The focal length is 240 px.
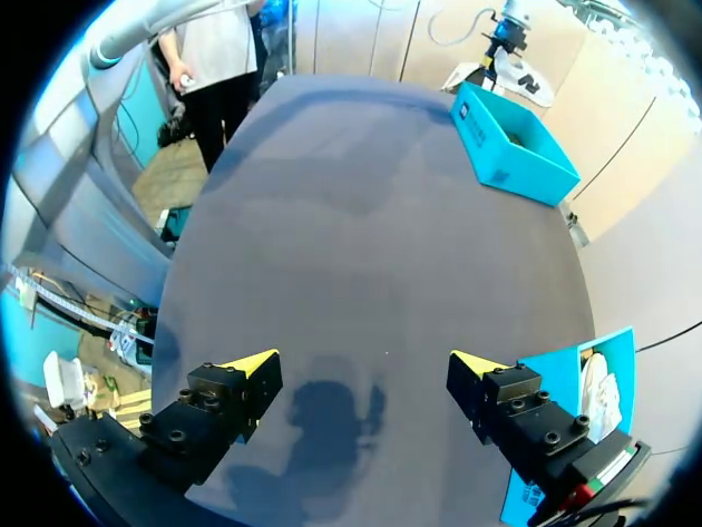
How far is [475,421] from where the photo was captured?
67 millimetres

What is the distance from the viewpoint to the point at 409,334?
1.087 ft

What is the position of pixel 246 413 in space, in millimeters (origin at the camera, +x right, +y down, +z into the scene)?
(-44, 61, 75)

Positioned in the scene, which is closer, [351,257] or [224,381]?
[224,381]

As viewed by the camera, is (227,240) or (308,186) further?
(308,186)

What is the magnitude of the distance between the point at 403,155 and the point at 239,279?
0.439m

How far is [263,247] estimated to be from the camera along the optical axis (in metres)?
0.378

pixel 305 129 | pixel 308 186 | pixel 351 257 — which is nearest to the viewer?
pixel 351 257

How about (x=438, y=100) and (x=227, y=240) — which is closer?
(x=227, y=240)

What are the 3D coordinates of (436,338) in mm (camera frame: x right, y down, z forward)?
(130, 114, 330)

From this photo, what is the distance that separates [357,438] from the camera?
26.2cm

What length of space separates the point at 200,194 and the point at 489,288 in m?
0.619

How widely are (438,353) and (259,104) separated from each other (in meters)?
0.838

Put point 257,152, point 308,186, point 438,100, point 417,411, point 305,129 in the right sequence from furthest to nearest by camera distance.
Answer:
1. point 438,100
2. point 305,129
3. point 257,152
4. point 308,186
5. point 417,411

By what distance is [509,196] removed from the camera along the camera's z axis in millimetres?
479

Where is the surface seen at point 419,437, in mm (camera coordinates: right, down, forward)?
(96, 254, 263)

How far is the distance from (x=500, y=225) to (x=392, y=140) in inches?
12.94

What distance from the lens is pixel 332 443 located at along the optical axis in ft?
0.842

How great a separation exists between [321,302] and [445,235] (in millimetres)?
253

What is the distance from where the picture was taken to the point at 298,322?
330 mm

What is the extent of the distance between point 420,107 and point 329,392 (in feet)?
2.685

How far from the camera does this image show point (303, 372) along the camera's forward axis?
0.984 ft

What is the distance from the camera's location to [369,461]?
0.805ft
